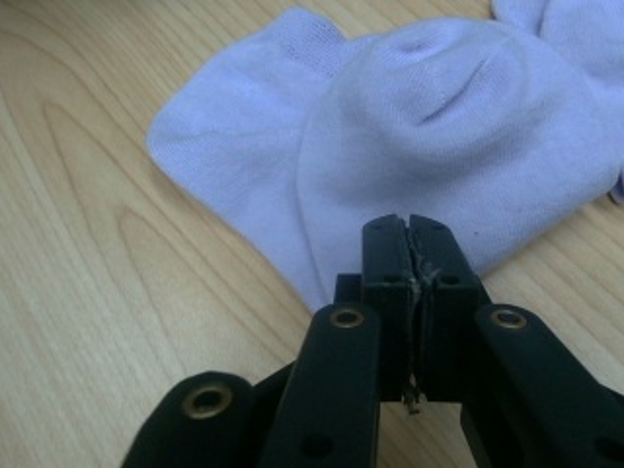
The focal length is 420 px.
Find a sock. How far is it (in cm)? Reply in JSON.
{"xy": [457, 135], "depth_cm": 10.9}
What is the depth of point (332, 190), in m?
0.117
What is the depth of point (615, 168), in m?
0.115
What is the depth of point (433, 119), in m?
0.110
